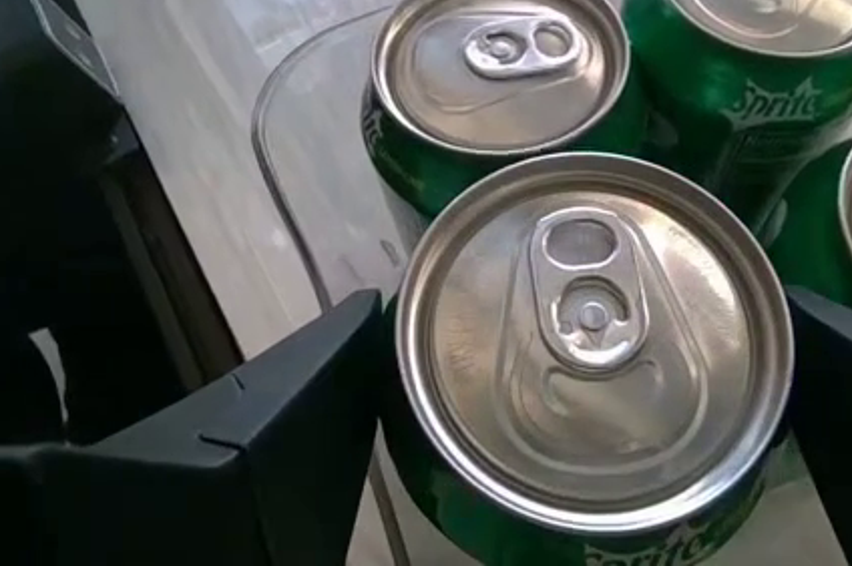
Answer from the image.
tool tip to the green soda can seen at x=595, y=352	2.3 cm
